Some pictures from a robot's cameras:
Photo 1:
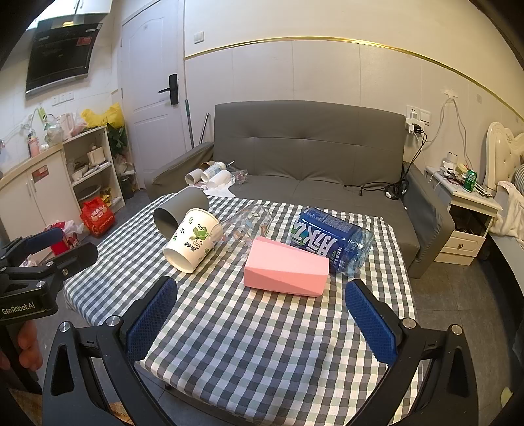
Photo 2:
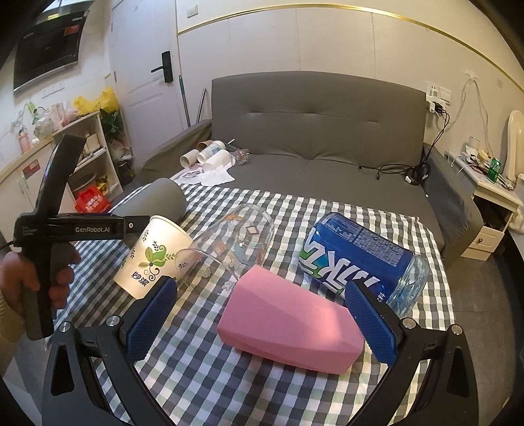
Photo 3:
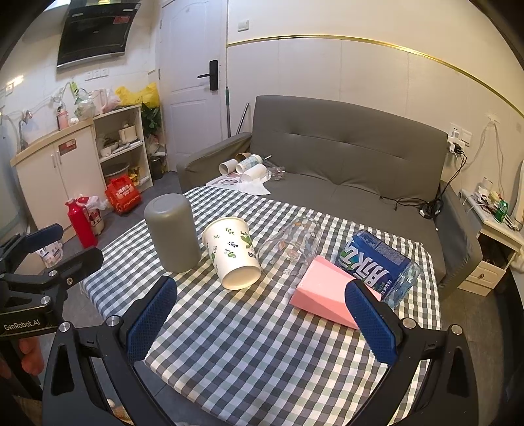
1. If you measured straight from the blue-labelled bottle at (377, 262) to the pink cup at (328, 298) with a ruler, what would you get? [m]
A straight line from the blue-labelled bottle at (377, 262) to the pink cup at (328, 298) would be 0.085 meters long.
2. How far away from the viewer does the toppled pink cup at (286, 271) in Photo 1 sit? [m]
As far as I can tell, the toppled pink cup at (286, 271) in Photo 1 is 0.226 meters from the camera.
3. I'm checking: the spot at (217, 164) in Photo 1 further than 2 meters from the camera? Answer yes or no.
no
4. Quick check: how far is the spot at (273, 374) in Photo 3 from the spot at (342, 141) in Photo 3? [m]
The distance separating the spot at (273, 374) in Photo 3 and the spot at (342, 141) in Photo 3 is roughly 1.080 meters.
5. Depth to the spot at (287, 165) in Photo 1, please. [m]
The camera sees the spot at (287, 165) in Photo 1 at a depth of 1.131 meters.
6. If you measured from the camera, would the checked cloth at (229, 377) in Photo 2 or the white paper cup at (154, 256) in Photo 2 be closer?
Looking at the checked cloth at (229, 377) in Photo 2 and the white paper cup at (154, 256) in Photo 2, the camera sits closer to the checked cloth.
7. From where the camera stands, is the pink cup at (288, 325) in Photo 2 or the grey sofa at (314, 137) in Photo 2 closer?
Of the two, the pink cup at (288, 325) in Photo 2 and the grey sofa at (314, 137) in Photo 2, the one nearest the camera is the pink cup.
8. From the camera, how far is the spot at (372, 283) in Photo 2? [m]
The camera is separated from the spot at (372, 283) in Photo 2 by 0.130 meters.
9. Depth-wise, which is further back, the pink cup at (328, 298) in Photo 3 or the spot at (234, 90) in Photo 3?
Of the pink cup at (328, 298) in Photo 3 and the spot at (234, 90) in Photo 3, the more remote from the camera is the spot at (234, 90) in Photo 3.
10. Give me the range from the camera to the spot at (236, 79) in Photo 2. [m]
As far as I can tell, the spot at (236, 79) in Photo 2 is 0.906 meters from the camera.
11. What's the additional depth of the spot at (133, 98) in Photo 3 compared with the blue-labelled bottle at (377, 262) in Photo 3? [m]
The offset in depth of the spot at (133, 98) in Photo 3 relative to the blue-labelled bottle at (377, 262) in Photo 3 is 1.131 meters.
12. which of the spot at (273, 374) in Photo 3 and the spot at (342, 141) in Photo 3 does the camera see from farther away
Given the spot at (273, 374) in Photo 3 and the spot at (342, 141) in Photo 3, the farther one from the lens is the spot at (342, 141) in Photo 3.
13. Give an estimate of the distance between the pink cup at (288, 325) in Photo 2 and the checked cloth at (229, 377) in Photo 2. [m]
The direct distance between the pink cup at (288, 325) in Photo 2 and the checked cloth at (229, 377) in Photo 2 works out to 0.078 meters.
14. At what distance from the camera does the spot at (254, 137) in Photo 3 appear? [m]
The distance between the lens and the spot at (254, 137) in Photo 3 is 1.215 meters.
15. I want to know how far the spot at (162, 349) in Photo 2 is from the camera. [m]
The camera's distance to the spot at (162, 349) in Photo 2 comes out to 0.144 meters.
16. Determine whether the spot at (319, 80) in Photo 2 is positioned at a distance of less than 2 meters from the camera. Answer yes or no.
yes
